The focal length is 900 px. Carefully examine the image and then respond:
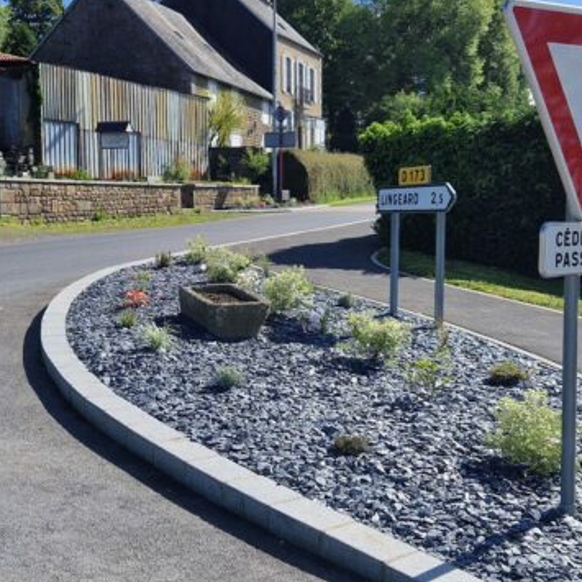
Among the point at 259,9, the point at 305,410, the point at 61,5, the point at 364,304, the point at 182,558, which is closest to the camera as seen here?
the point at 182,558

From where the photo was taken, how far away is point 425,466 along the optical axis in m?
5.18

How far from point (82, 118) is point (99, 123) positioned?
0.85 m

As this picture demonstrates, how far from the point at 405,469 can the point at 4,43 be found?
6246 cm

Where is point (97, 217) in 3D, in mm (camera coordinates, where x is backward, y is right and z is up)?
(-26291, -5638, 2141)

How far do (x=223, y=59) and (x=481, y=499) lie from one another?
46495mm

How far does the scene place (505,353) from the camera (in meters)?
8.99

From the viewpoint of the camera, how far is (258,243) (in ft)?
61.9

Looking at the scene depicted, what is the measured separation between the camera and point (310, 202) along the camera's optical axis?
137ft

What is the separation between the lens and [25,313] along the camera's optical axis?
1024 cm

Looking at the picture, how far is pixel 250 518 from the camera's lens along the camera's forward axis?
454cm

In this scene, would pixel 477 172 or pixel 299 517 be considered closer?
pixel 299 517

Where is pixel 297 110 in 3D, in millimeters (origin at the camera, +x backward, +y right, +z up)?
(-56744, 391, 11191)

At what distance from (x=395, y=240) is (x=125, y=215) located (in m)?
19.2

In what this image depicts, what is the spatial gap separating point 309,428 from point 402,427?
2.10ft

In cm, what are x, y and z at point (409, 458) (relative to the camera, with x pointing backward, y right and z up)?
(-530, 70, -99)

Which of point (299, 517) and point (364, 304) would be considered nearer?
point (299, 517)

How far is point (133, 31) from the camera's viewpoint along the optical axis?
41.6 metres

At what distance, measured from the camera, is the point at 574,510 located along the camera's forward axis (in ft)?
15.2

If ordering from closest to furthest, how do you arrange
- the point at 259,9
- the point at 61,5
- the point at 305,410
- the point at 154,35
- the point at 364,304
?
the point at 305,410 < the point at 364,304 < the point at 154,35 < the point at 259,9 < the point at 61,5

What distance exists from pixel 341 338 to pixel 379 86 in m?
52.8

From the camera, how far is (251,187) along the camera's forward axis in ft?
124

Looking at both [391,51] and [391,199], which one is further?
[391,51]
